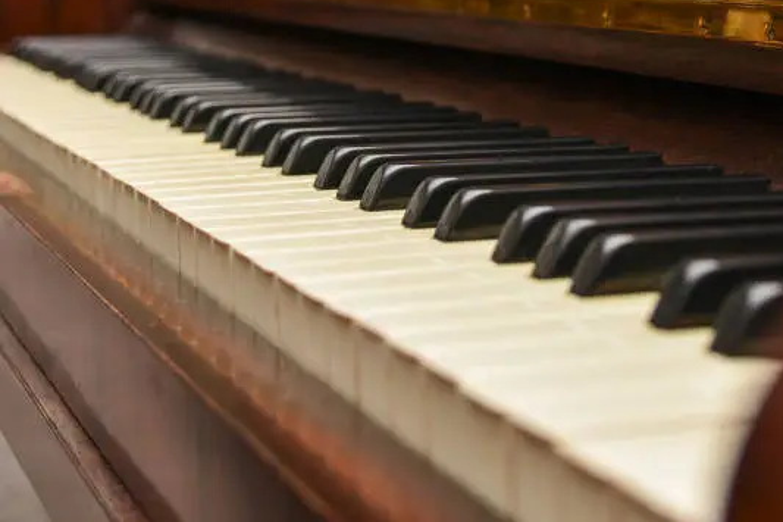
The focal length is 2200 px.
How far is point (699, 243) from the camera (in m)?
0.497
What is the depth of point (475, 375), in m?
0.429
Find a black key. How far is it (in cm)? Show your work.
Location: (503, 203)
Edges: (441, 218), (738, 200)
Apparent span = sqrt((738 - 441)^2 + (218 - 200)^2) = 298 px
Real span: about 7.5 cm
Distance from the camera = focal length * real span / apparent span = 2200 * 7.5 / 298 = 55.4 cm
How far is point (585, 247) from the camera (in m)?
0.508
